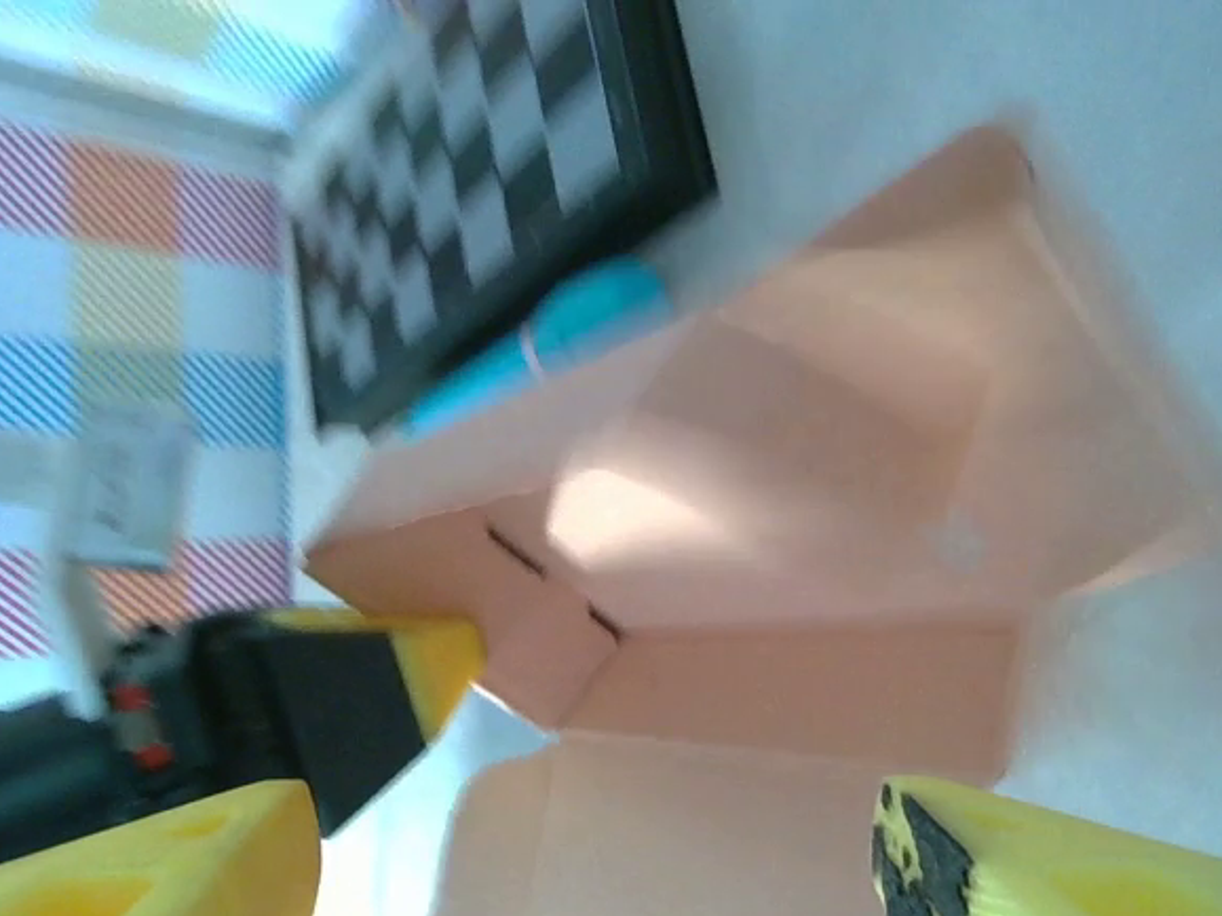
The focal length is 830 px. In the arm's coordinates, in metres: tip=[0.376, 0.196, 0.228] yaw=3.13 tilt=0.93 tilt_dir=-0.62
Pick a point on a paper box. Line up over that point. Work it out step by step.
Paper box: at (665, 592)
Spot straight below the gripper: (1153, 632)
Error right in the picture ≈ -0.094 m
Error up in the picture ≈ 0.014 m
Picture right, in the arm's axes = (cos(yaw), sin(yaw)) = (cos(3.13), sin(3.13)) = (-1.000, 0.012)
Picture up, in the arm's axes = (-sin(yaw), cos(yaw)) = (-0.012, -1.000)
Move = error right × picture right + error up × picture up = -0.094 × (-1.000, 0.012) + 0.014 × (-0.012, -1.000) = (0.094, -0.015) m
Goal = tip + move = (0.376, 0.196) + (0.094, -0.015) = (0.470, 0.181) m
Length of the move = √(0.094² + (-0.015)²) = 0.095 m
Lined up to begin with (within 0.02 m)? 0.095 ≥ 0.02, so no
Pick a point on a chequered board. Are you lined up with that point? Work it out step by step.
Chequered board: at (484, 146)
Spot straight below the gripper: (1153, 632)
Error right in the picture ≈ -0.280 m
Error up in the picture ≈ 0.230 m
Picture right, in the arm's axes = (cos(yaw), sin(yaw)) = (cos(3.13), sin(3.13)) = (-1.000, 0.012)
Picture up, in the arm's axes = (-sin(yaw), cos(yaw)) = (-0.012, -1.000)
Move = error right × picture right + error up × picture up = -0.280 × (-1.000, 0.012) + 0.230 × (-0.012, -1.000) = (0.277, -0.233) m
Goal = tip + move = (0.376, 0.196) + (0.277, -0.233) = (0.653, -0.037) m
Length of the move = √(0.277² + (-0.233)²) = 0.362 m
Lined up (within 0.02 m)? 0.362 ≥ 0.02, so no
